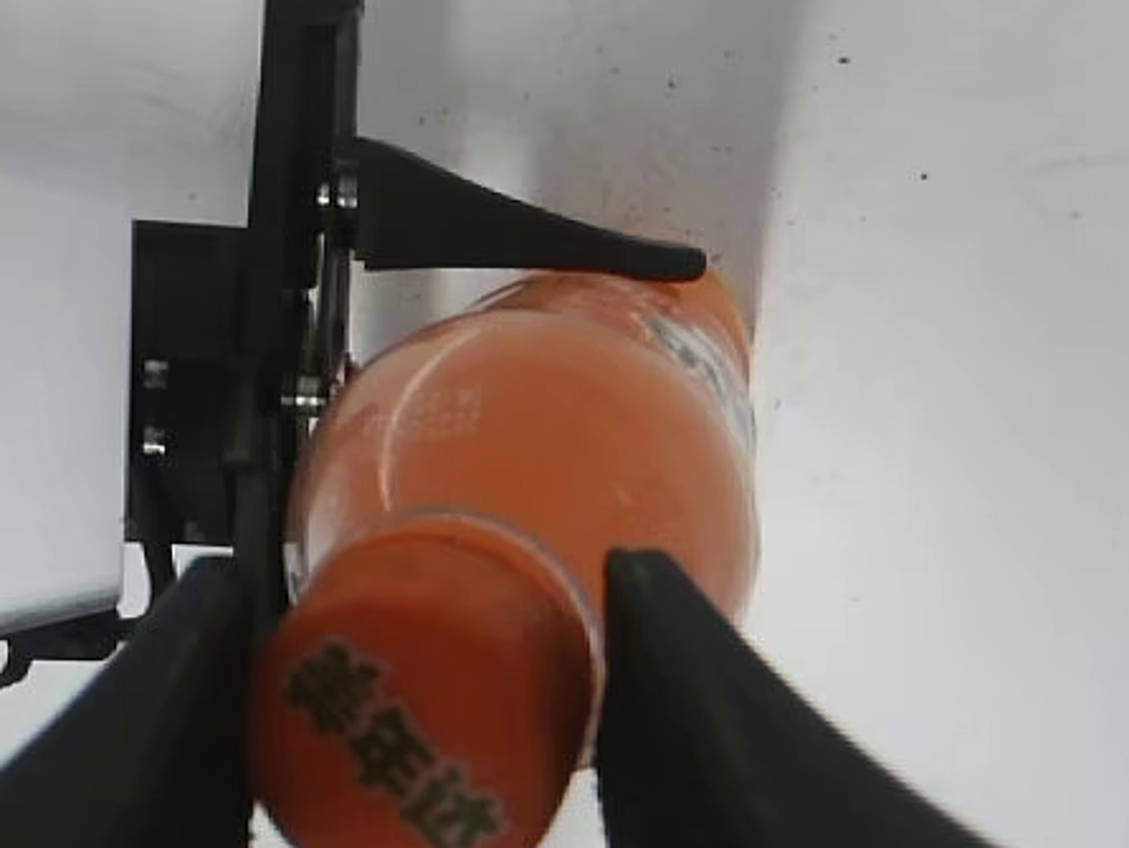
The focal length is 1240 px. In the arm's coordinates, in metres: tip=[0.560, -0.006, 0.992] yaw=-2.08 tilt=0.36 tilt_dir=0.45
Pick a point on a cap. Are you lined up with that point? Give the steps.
Cap: pixel (418, 722)
Spot straight below the gripper: (434, 644)
Error right in the picture ≈ 0.004 m
Error up in the picture ≈ 0.002 m
Picture right, in the arm's axes = (cos(yaw), sin(yaw)) = (cos(-2.08), sin(-2.08)) = (-0.487, -0.873)
Picture up, in the arm's axes = (-sin(yaw), cos(yaw)) = (0.873, -0.487)
Move = error right · picture right + error up · picture up = 0.004 · (-0.487, -0.873) + 0.002 · (0.873, -0.487) = (0.000, -0.004) m
New position = tip + move = (0.560, -0.006) + (0.000, -0.004) = (0.560, -0.010) m
Distance to move = √(0.000² + (-0.004)²) = 0.004 m
Lined up (within 0.02 m)? 0.004 < 0.02, so yes
